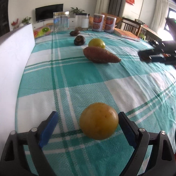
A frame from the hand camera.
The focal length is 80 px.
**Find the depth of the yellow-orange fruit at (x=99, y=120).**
8.1 cm.

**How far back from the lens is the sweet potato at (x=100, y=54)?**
18.1 cm.

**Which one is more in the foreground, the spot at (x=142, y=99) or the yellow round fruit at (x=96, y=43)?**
The spot at (x=142, y=99).

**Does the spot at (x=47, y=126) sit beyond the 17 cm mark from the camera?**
No.

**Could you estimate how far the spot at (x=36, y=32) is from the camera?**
29.2 cm.

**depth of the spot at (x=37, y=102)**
12.2 cm.

